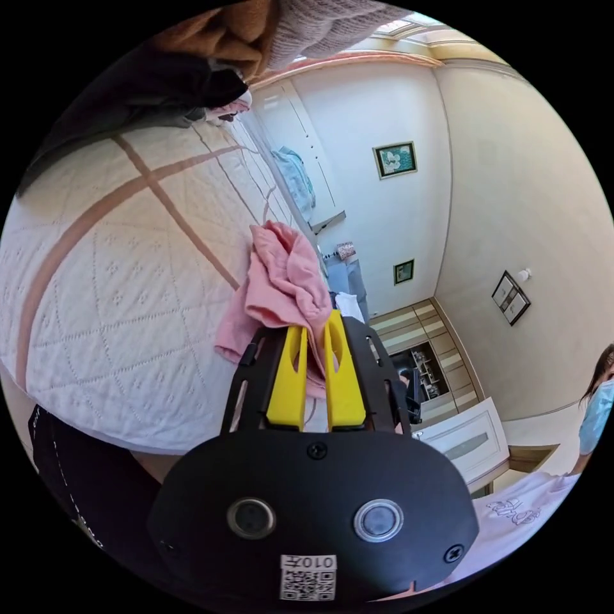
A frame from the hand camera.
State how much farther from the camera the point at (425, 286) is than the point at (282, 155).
Approximately 2.50 metres.
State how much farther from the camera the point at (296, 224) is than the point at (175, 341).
Approximately 0.90 metres.
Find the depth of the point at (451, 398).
Approximately 2.81 metres.
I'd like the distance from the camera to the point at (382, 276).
Approximately 3.38 metres.
